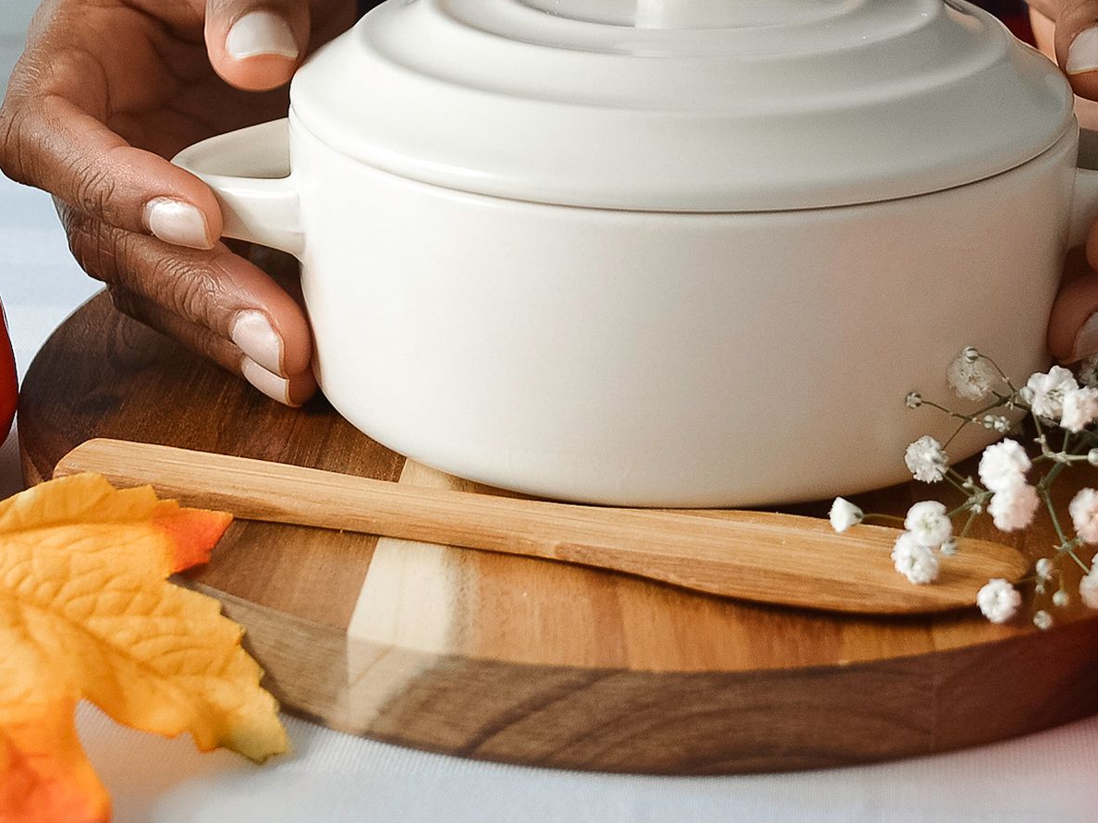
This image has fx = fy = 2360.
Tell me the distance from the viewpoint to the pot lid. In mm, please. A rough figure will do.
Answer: roughly 522 millimeters
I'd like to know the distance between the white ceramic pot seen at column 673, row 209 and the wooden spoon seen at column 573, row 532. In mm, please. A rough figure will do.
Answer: roughly 77 millimeters
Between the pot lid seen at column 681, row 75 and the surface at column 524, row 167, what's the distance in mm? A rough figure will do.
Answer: roughly 42 millimeters
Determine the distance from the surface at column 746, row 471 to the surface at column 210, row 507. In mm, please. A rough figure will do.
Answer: roughly 122 millimeters
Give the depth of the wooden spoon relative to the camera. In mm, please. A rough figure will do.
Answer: roughly 521 millimeters
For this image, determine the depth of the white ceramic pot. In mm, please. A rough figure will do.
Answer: roughly 502 millimeters
